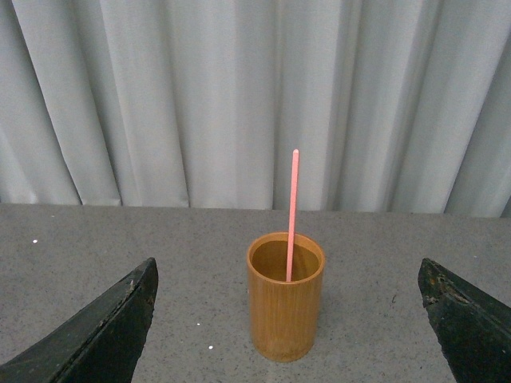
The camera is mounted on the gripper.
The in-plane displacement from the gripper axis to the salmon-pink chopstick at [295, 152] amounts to 4 centimeters to the right and 7 centimeters down.
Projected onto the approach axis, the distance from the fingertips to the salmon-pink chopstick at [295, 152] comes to 26 centimeters.
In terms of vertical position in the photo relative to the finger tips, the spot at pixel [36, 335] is further down.
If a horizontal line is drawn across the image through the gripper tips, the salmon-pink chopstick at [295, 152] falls above it.
